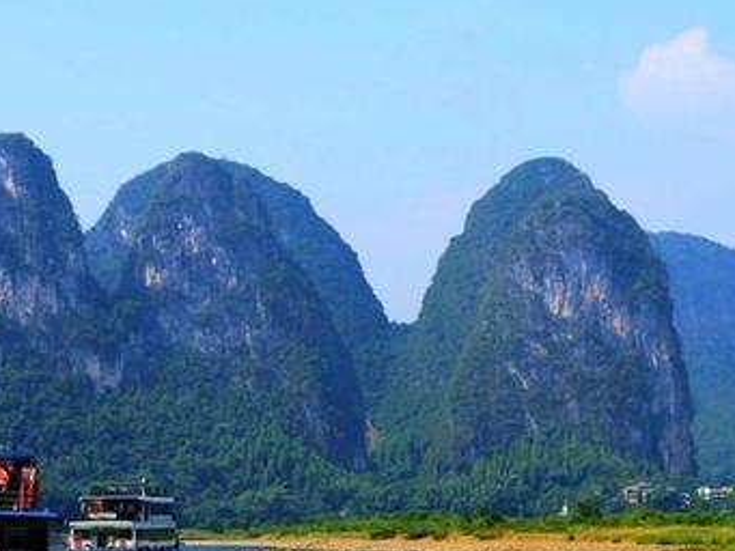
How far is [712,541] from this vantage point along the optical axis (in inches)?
3050

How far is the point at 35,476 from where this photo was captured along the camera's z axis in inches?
1882

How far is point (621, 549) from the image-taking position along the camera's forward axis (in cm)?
7641

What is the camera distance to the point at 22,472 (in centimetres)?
4723
